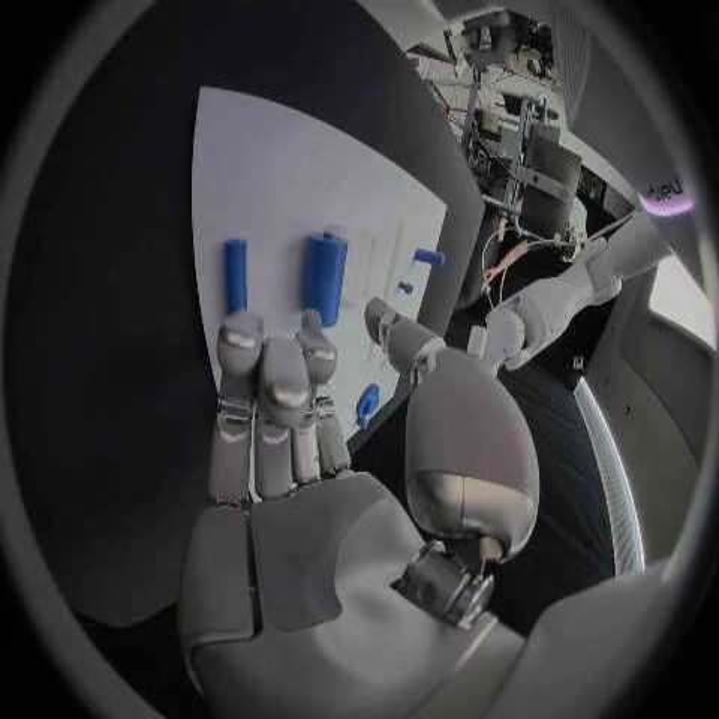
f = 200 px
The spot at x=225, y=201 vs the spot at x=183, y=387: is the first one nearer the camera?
yes
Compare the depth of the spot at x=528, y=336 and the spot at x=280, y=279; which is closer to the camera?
the spot at x=280, y=279
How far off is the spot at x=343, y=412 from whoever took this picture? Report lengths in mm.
about 334 millimeters
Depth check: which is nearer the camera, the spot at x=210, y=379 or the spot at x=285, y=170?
the spot at x=285, y=170
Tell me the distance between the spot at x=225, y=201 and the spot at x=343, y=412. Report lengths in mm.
about 290 millimeters
